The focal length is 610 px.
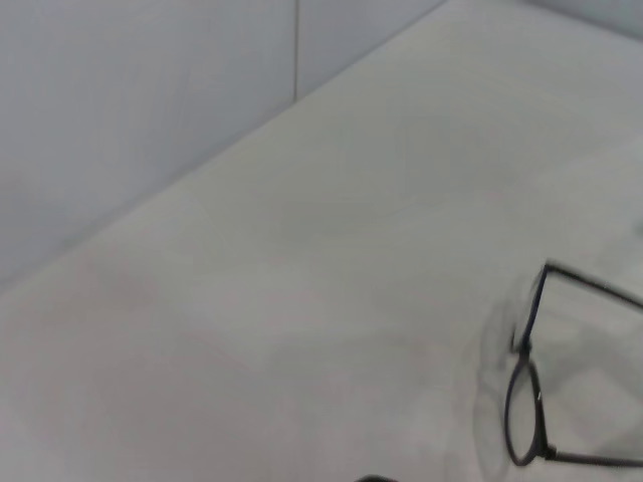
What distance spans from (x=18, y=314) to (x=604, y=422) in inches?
15.13

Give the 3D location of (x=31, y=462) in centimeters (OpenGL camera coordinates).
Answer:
(-15.8, -12.2, -34.6)

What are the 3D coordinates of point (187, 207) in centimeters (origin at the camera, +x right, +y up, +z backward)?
(-10.2, 3.0, -49.0)

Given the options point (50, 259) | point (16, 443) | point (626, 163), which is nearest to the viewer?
point (16, 443)

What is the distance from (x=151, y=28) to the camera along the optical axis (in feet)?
1.37

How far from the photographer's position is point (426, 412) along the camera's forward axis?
1.245ft

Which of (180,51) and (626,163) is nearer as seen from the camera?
(180,51)

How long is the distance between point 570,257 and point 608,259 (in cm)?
2.8

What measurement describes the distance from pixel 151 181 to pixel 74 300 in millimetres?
118

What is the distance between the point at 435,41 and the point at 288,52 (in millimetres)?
212

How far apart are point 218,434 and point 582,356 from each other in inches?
9.63

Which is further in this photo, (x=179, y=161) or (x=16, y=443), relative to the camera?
(x=179, y=161)

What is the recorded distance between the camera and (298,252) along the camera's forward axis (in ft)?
1.52

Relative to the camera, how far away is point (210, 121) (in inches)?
20.29

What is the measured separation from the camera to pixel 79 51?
38.5 centimetres

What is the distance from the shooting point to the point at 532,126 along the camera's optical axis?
1.916 ft

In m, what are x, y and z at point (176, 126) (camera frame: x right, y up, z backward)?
(-0.109, 0.094, -0.485)

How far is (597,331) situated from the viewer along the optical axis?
0.43 metres

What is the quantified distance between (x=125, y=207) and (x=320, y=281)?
0.17 metres

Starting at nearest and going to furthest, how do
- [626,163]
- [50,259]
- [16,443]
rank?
[16,443]
[50,259]
[626,163]

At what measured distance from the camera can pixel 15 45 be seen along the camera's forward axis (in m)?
0.35

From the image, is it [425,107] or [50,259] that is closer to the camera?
[50,259]

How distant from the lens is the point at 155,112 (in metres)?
0.46
